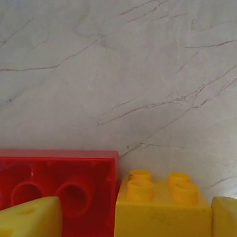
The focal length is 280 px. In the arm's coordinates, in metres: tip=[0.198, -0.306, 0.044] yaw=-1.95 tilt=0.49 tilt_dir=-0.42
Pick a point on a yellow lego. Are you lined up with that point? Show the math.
Yellow lego: at (160, 226)
Where the gripper would land: (136, 212)
Offset right in the image ≈ 0.007 m
Offset up in the image ≈ -0.002 m
Image right, in the arm's axes = (cos(yaw), sin(yaw)) = (cos(-1.95), sin(-1.95)) = (-0.370, -0.929)
Image up, in the arm's axes = (-sin(yaw), cos(yaw)) = (0.929, -0.370)
Move = offset right * image right + offset up * image up = 0.007 * (-0.370, -0.929) + (-0.002) * (0.929, -0.370) = (-0.004, -0.006) m
Goal = tip + move = (0.198, -0.306) + (-0.004, -0.006) = (0.194, -0.312) m
Distance to move = sqrt((-0.004)^2 + (-0.006)^2) = 0.007 m
Lined up (within 0.02 m)? 0.007 < 0.02, so yes
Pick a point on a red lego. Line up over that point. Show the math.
Red lego: at (30, 187)
Where the gripper would land: (136, 212)
Offset right in the image ≈ -0.039 m
Offset up in the image ≈ 0.007 m
Image right, in the arm's axes = (cos(yaw), sin(yaw)) = (cos(-1.95), sin(-1.95)) = (-0.370, -0.929)
Image up, in the arm's axes = (-sin(yaw), cos(yaw)) = (0.929, -0.370)
Move = offset right * image right + offset up * image up = -0.039 * (-0.370, -0.929) + 0.007 * (0.929, -0.370) = (0.021, 0.034) m
Goal = tip + move = (0.198, -0.306) + (0.021, 0.034) = (0.219, -0.272) m
Distance to move = sqrt(0.021^2 + 0.034^2) = 0.040 m
Lined up to begin with (within 0.02 m)? 0.040 >= 0.02, so no
